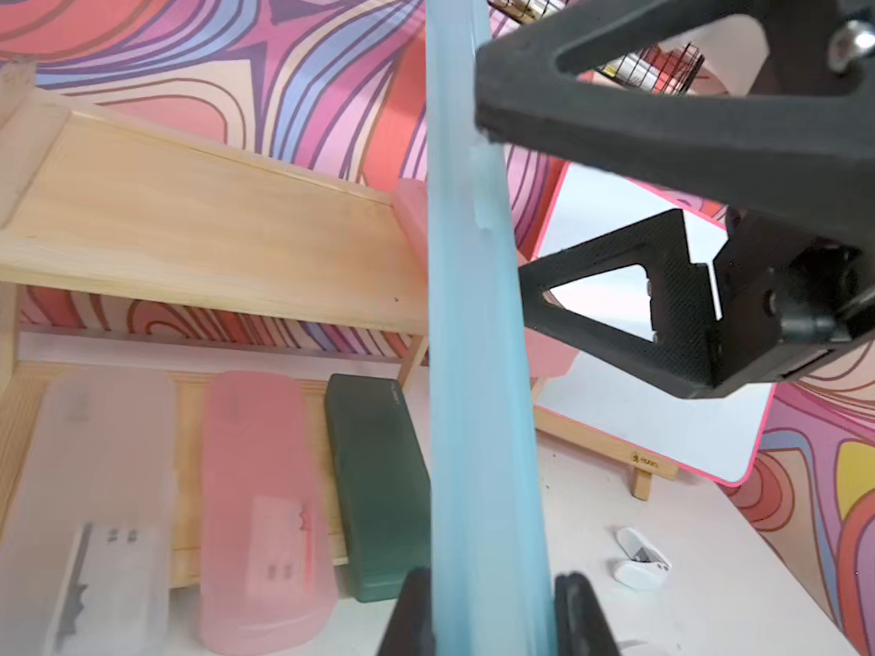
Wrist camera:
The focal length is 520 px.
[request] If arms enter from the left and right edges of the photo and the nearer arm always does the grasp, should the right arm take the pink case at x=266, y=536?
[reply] no
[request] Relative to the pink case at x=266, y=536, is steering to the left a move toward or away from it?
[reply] toward
